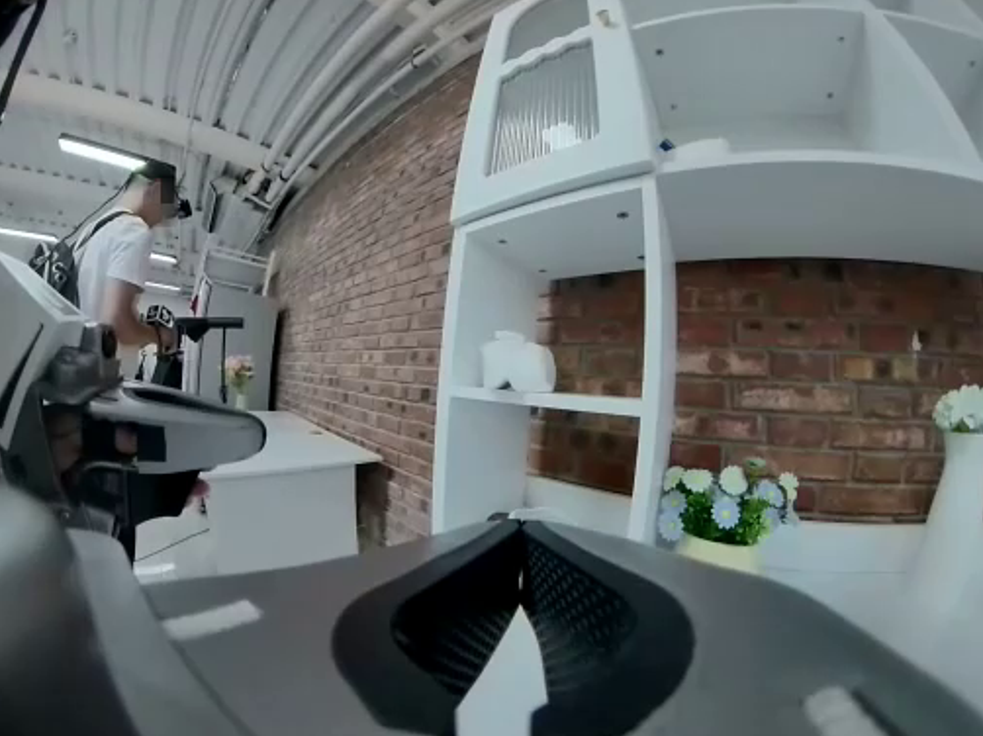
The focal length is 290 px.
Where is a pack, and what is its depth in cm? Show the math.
Position in the image: (517, 363)
Edges: (482, 362), (553, 362)
Span in pixels = 553 - 482 = 71 px
True span: about 8.3 cm
Depth = focal length * true span / span in pixels = 290 * 8.3 / 71 = 33.9 cm
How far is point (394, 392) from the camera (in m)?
0.96
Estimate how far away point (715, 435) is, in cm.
48.0
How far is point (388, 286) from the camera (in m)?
1.03
